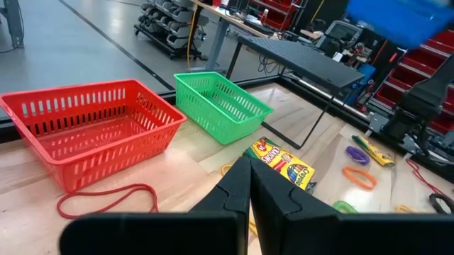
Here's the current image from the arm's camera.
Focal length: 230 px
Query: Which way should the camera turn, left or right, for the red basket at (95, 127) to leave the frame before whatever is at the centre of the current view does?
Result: right
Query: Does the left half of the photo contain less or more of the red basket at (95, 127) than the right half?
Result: more
